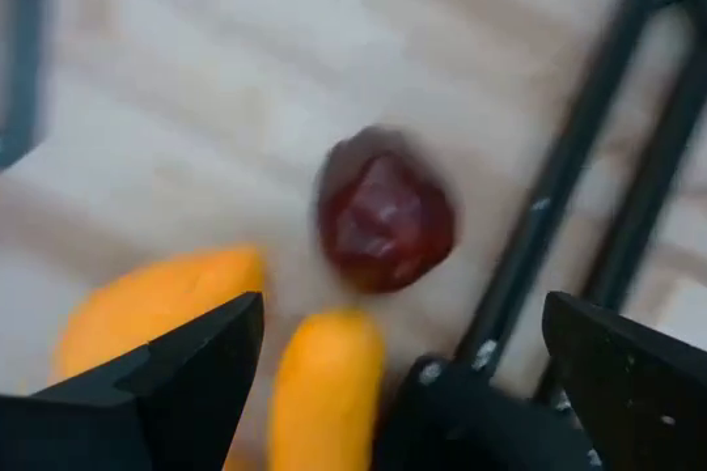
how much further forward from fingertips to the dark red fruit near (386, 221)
8.7 cm
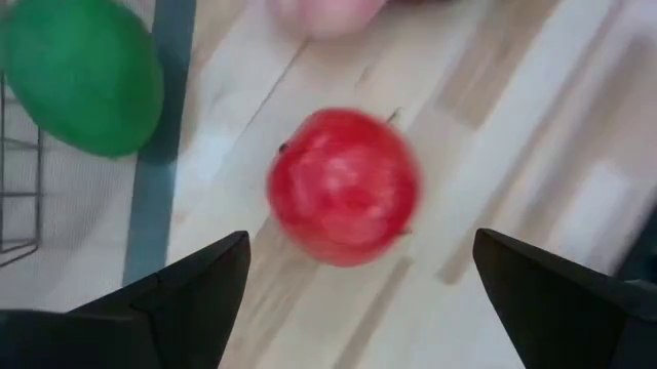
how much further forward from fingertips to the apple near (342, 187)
3.7 cm
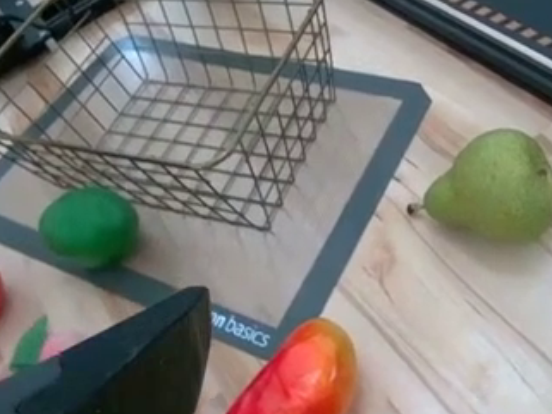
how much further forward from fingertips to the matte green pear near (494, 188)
26.2 cm
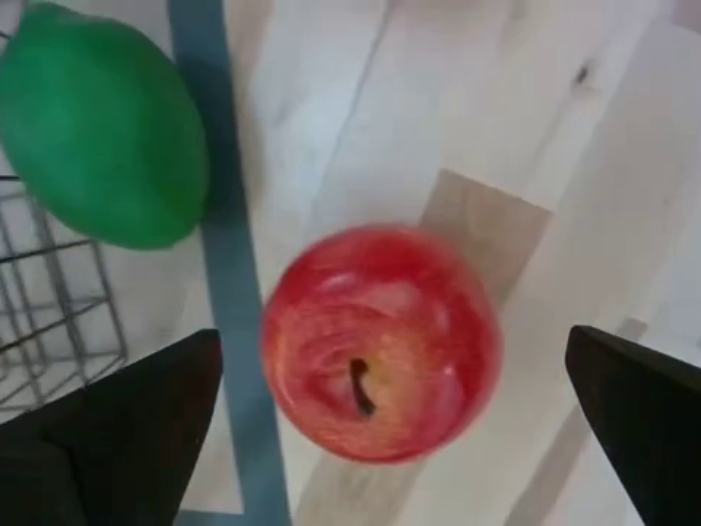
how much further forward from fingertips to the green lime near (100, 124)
5.6 cm
